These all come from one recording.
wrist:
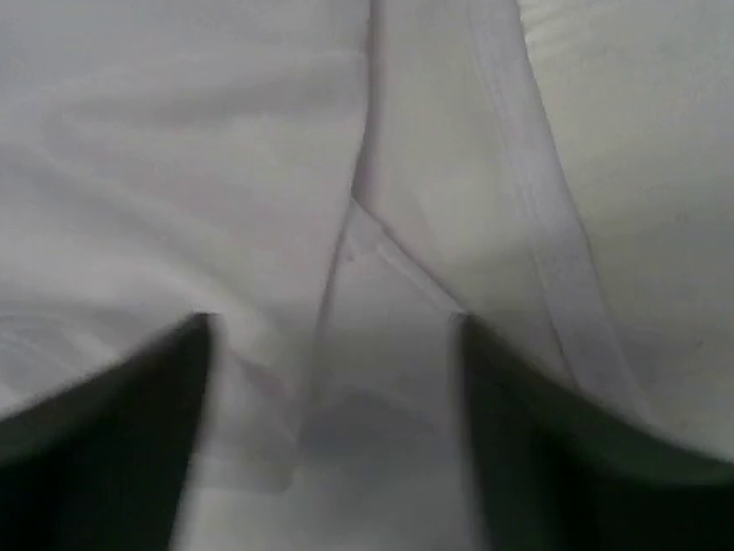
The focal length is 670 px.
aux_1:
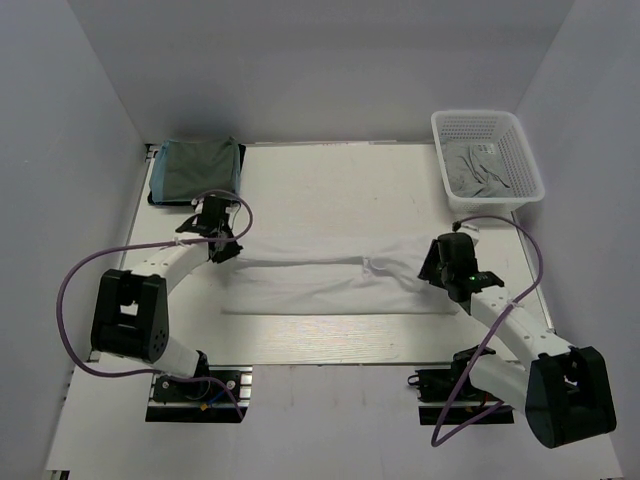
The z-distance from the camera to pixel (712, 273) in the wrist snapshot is 171 mm.
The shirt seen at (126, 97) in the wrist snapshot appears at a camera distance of 188 mm.
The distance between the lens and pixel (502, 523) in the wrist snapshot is 101 mm.
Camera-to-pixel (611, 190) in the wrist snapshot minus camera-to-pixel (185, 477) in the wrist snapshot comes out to 49 mm.
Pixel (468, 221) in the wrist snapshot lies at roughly 179 mm from the camera.
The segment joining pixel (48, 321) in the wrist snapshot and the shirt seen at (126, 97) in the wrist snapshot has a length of 74 mm.
